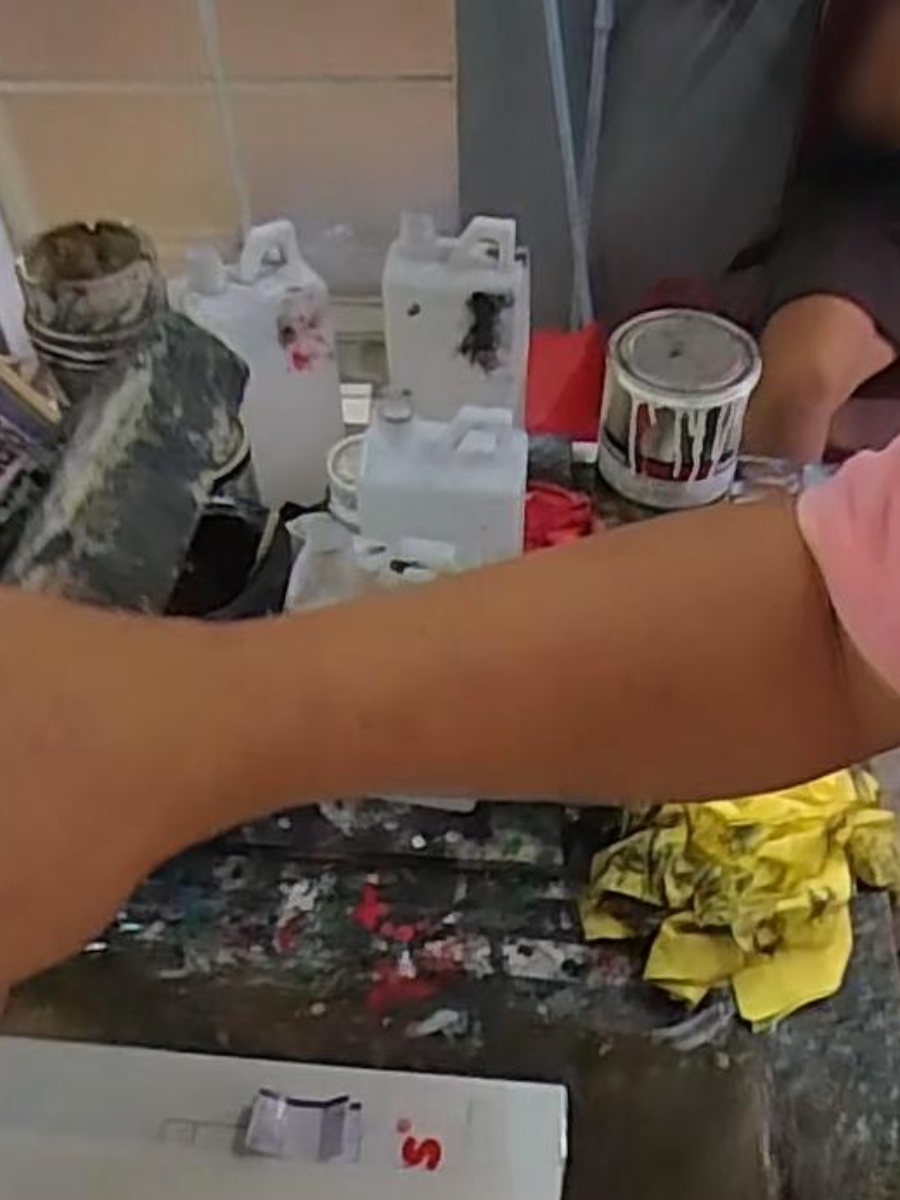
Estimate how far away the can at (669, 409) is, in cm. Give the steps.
Opposite edges: (679, 307), (679, 509)
True span: about 15.1 cm
Apparent span = 509 - 307 = 202 px
Focal length: about 1100 px
Distance from the camera = focal length * true span / apparent span = 1100 * 15.1 / 202 = 82.2 cm
